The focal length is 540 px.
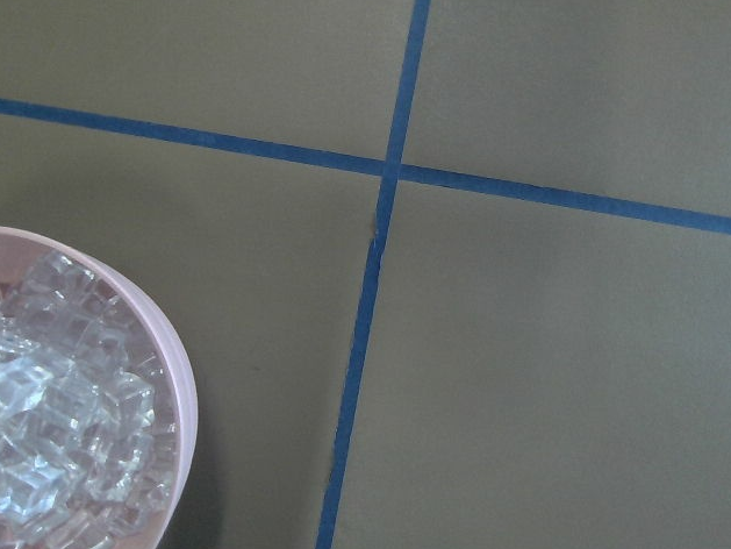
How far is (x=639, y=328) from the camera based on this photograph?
33.0 centimetres

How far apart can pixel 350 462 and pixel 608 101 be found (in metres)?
0.28

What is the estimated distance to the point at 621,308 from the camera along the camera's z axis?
330 mm

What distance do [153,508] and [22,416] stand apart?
0.282 feet

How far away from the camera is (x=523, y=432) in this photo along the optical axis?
33.4 centimetres

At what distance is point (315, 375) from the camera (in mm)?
343

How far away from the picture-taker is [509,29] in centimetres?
33.5

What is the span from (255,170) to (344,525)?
233 millimetres

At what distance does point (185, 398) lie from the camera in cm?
26.0

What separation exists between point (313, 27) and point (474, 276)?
189 millimetres

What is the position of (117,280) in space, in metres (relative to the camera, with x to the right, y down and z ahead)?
(-0.120, 0.003, 0.260)

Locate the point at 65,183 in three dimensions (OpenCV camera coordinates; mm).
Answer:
(-197, -60, 354)

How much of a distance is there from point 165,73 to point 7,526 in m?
0.28

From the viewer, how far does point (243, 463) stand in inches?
13.61

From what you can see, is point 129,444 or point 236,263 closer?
point 129,444

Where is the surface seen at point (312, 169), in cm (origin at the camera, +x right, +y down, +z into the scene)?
(-3.4, -6.7, 34.3)

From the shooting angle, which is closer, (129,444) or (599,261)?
(129,444)

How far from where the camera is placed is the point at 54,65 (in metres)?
0.35

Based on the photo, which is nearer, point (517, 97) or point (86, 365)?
point (86, 365)

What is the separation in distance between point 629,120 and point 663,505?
0.24 metres

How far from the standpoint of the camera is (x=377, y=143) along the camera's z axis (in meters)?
0.34
